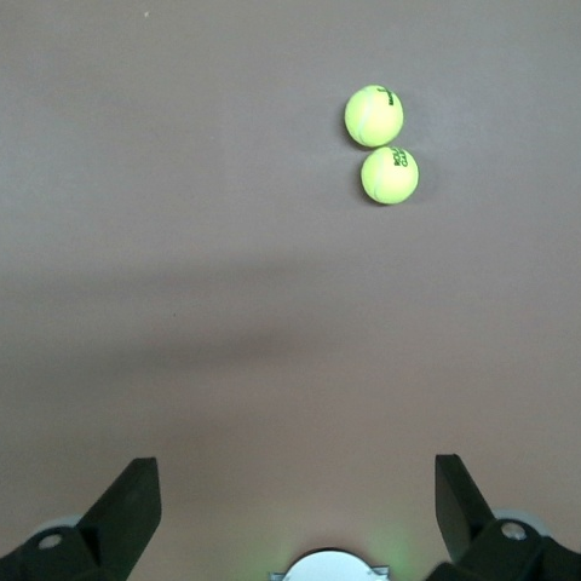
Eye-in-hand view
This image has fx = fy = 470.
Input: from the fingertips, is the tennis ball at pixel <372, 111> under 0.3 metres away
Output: No
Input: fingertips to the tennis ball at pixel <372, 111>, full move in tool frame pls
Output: Right: 0.063 metres / up: 0.218 metres / forward: 0.383 metres
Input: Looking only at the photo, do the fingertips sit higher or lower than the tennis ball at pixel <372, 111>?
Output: Lower
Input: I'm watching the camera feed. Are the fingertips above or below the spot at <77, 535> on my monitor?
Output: Above
